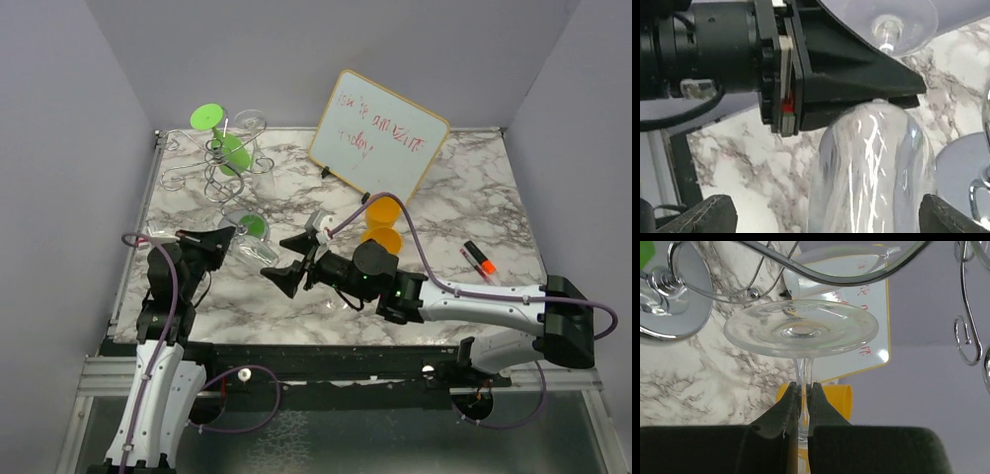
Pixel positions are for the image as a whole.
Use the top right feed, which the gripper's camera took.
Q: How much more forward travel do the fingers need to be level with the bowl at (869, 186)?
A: 0.046 metres
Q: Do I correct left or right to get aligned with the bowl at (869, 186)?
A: Right
